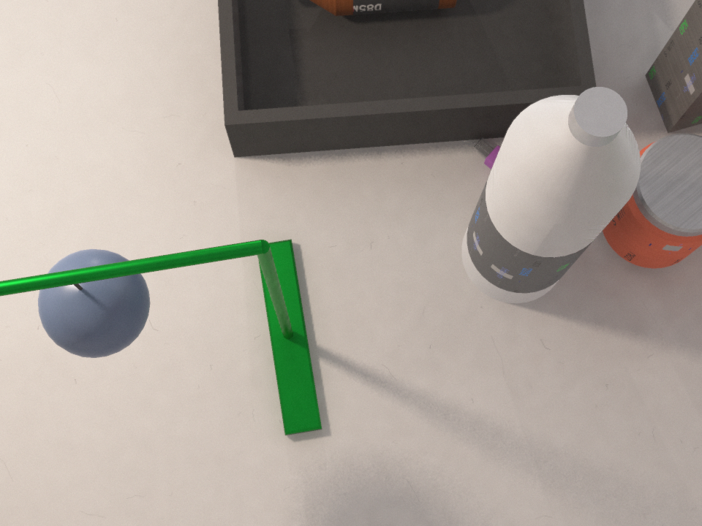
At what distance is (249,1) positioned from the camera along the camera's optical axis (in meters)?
0.935

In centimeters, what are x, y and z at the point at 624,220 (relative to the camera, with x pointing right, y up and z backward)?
(21.6, 3.3, -82.3)

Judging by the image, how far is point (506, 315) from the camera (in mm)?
870

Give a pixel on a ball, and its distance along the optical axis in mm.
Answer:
(94,308), 606 mm

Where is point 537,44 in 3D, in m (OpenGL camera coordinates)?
(0.165, 0.195, -0.927)

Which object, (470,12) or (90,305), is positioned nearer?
(90,305)

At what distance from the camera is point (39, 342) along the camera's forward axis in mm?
862

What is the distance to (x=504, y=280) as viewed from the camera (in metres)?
0.808

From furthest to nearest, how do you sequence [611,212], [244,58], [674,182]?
[244,58] > [674,182] > [611,212]

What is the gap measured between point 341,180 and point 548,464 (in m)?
0.293

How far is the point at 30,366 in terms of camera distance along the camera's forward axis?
2.813 ft

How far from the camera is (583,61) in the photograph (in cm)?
84.5

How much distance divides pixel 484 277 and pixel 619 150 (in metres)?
0.241

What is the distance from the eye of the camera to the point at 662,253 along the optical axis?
827 millimetres

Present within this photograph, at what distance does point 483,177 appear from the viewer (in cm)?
90.0

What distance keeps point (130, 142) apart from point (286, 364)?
0.791 ft

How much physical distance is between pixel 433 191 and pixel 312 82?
5.71 inches

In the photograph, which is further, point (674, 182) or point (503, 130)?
point (503, 130)
